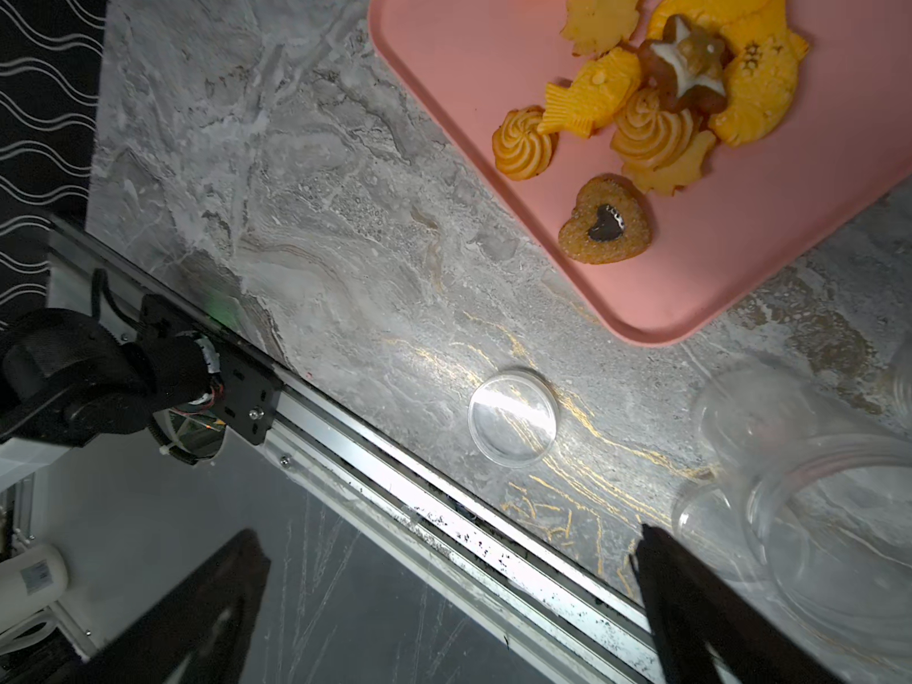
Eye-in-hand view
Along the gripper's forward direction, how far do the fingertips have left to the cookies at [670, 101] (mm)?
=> 154 mm forward.
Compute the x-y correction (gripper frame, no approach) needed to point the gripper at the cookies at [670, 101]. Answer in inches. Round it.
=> Go 4 in to the right and 4 in up.
